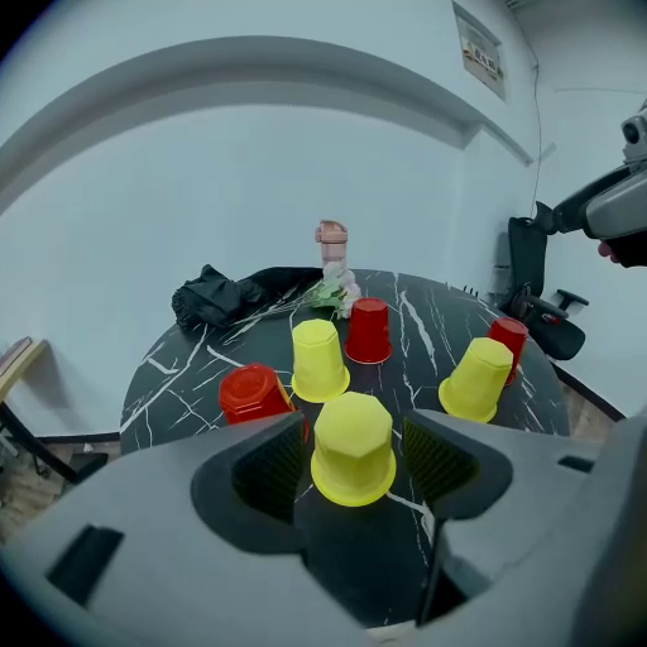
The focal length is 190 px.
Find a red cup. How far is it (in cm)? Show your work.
Location: (368, 344)
Opposite edges: (349, 331), (388, 331)
Size in the image = 388 - 349 = 39 px
Actual size ~ 5.4 cm
Distance from the camera = focal length * actual size / size in the image = 190 * 5.4 / 39 = 26.3 cm
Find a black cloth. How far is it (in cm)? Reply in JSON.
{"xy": [214, 300], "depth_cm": 32.3}
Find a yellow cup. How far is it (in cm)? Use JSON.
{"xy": [354, 459], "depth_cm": 10.0}
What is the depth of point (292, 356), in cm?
27.8
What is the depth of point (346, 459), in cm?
10.1
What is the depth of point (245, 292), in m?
0.412
